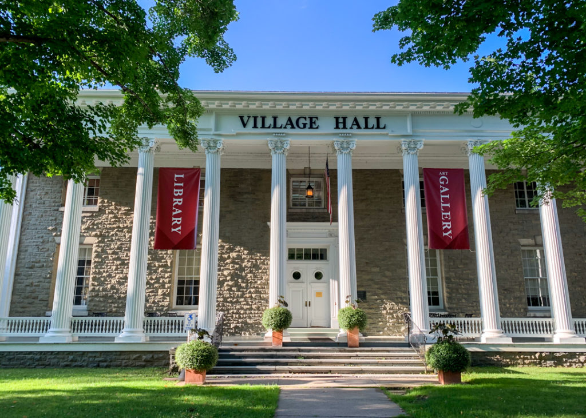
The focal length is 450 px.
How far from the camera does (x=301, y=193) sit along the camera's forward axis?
62.3 feet

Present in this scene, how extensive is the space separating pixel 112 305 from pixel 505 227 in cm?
1620

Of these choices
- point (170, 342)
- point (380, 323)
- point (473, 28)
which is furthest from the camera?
point (380, 323)

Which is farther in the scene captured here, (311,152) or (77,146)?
(311,152)

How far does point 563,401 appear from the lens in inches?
323

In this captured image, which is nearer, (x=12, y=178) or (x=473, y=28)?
(x=473, y=28)

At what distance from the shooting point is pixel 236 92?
51.2 ft

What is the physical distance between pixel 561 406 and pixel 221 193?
1392 cm

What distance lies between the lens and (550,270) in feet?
49.6

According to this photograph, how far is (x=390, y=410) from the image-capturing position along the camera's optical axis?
776cm

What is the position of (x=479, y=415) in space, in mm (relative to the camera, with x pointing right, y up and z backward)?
(2998, -3325, -7199)

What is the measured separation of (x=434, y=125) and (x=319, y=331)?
28.5 feet

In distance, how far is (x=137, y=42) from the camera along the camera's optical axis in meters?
8.30

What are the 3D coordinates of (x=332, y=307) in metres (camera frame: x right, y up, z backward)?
(1.57, -3.91, -17.66)

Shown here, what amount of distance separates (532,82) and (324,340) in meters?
10.0

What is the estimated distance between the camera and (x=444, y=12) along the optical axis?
307 inches

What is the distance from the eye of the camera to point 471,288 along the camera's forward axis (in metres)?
18.0

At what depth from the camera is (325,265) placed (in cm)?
1828

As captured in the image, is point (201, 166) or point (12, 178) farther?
point (201, 166)

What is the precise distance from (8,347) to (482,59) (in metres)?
15.3

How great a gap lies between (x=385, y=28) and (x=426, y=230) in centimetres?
1110

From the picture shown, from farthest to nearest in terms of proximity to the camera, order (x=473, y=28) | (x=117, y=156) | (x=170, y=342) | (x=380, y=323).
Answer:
(x=380, y=323)
(x=170, y=342)
(x=117, y=156)
(x=473, y=28)

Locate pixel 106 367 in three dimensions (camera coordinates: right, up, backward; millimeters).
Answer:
(-5642, -4787, -13508)
